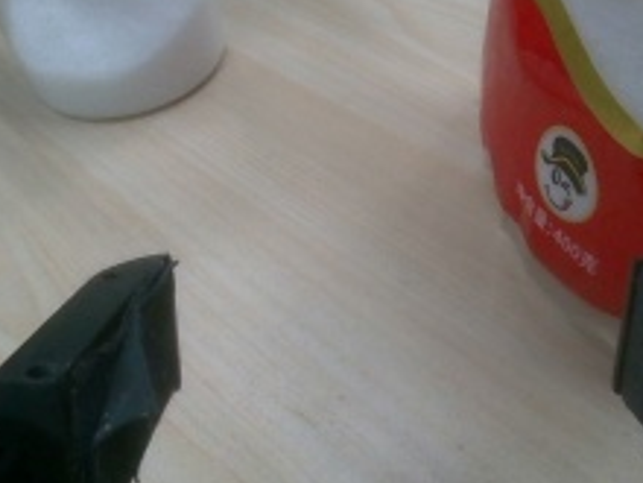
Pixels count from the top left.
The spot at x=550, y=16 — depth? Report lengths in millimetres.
The distance between the camera and the spot at x=550, y=16 comes out to 145 millimeters.
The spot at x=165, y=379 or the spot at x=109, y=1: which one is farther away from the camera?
Between the spot at x=165, y=379 and the spot at x=109, y=1, the greater distance from the camera belongs to the spot at x=109, y=1.
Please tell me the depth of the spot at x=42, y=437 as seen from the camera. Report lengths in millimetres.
The depth at the spot at x=42, y=437 is 65 millimeters.
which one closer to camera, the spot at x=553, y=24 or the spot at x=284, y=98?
Comparing how far the spot at x=553, y=24 and the spot at x=284, y=98 are from the camera, the nearer is the spot at x=553, y=24.
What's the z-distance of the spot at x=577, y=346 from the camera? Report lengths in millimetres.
Seen from the camera, the spot at x=577, y=346 lies at a depth of 156 millimeters.
